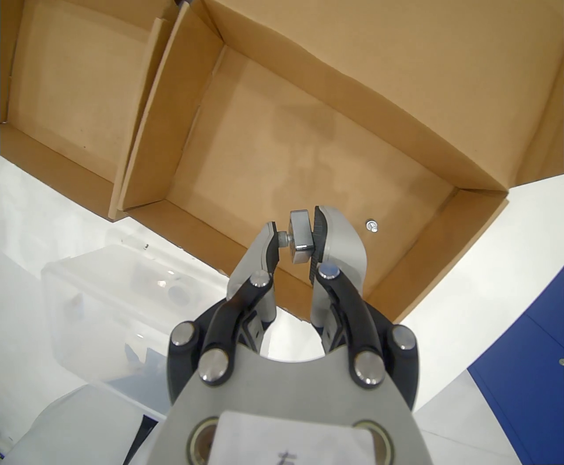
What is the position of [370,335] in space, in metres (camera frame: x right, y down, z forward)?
(0.026, 0.035, 0.065)

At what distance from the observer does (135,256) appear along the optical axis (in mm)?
309

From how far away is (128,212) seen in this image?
0.225 metres

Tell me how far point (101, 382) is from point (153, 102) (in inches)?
15.73

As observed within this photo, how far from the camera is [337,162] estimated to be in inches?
9.44

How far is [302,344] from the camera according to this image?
32.6cm

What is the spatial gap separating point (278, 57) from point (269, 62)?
21 mm

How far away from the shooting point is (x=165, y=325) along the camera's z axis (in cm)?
22.4

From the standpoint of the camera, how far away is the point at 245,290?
0.084 m

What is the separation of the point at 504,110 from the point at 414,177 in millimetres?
91

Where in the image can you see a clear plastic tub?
(105, 282)

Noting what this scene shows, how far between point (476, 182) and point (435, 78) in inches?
4.07

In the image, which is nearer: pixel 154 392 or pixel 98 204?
pixel 98 204

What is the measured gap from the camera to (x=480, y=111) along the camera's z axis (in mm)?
162

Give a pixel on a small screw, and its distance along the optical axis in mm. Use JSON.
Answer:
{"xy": [371, 226], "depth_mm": 249}

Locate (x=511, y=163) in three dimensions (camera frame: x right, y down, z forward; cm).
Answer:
(18.5, -5.0, 16.6)

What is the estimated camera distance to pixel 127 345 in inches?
14.13

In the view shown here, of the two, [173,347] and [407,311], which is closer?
[173,347]

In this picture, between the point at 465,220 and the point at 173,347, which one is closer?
the point at 173,347
